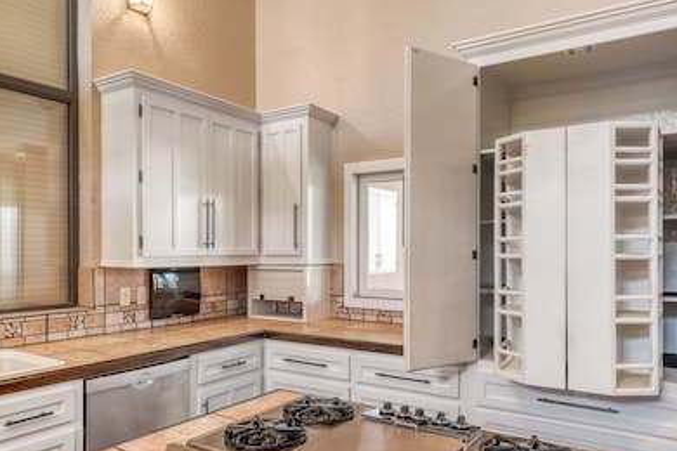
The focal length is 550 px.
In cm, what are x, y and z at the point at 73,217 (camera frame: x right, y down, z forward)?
(-150, -4, 306)

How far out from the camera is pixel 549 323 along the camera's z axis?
237 cm

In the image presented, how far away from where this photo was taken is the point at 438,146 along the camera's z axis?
257 centimetres

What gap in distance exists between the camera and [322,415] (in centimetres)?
149

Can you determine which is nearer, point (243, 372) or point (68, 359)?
point (68, 359)

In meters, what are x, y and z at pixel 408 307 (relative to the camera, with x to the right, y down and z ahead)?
(0.31, 0.38, 2.47)

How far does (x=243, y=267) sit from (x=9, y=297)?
5.36 feet

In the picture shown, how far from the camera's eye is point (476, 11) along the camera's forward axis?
3.46 meters

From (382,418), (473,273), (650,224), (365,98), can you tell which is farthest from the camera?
(365,98)

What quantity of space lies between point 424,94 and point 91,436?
2.11m

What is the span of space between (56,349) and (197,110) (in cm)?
157

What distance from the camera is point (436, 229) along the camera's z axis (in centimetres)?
256

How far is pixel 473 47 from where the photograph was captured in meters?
2.74

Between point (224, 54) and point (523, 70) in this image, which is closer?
point (523, 70)

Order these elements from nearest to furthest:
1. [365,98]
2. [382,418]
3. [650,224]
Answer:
[382,418] < [650,224] < [365,98]

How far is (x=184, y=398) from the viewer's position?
273cm

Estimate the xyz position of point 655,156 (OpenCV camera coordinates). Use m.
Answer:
(1.26, -0.27, 2.26)

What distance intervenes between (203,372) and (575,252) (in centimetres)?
191

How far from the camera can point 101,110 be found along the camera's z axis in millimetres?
3106

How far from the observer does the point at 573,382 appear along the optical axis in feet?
7.58

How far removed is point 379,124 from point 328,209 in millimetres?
671

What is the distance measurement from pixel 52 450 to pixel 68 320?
90 centimetres

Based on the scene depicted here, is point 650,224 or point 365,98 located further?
point 365,98
